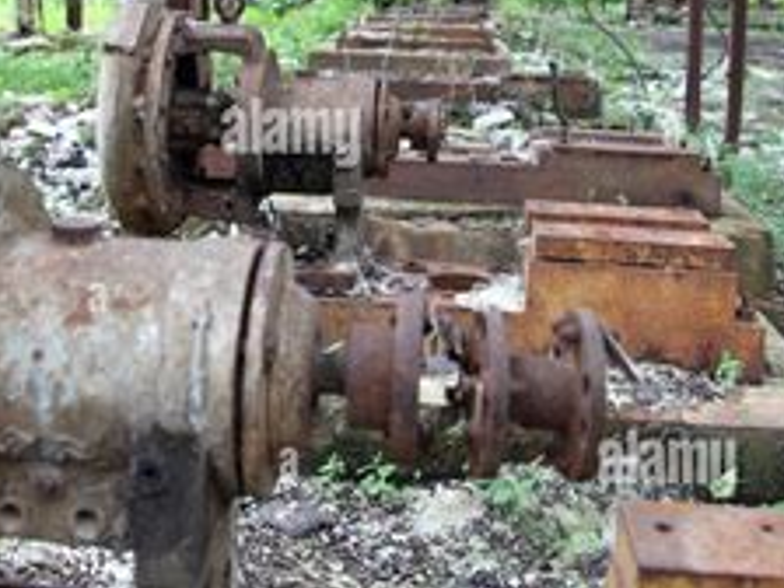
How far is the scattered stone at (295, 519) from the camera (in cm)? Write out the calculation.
Endpoints: (265, 520), (333, 517)
Actual size ≈ 14.2 cm
Apparent size = √((333 - 265)² + (520 - 517)²) = 68 px
Focal length ≈ 1320 px
Distance = focal length × actual size / apparent size = 1320 × 14.2 / 68 = 275.6 cm
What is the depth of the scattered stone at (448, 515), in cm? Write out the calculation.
Endpoints: (414, 512), (483, 512)
Actual size ≈ 14.6 cm
Apparent size = 483 - 414 = 69 px
Distance = focal length × actual size / apparent size = 1320 × 14.6 / 69 = 279.3 cm
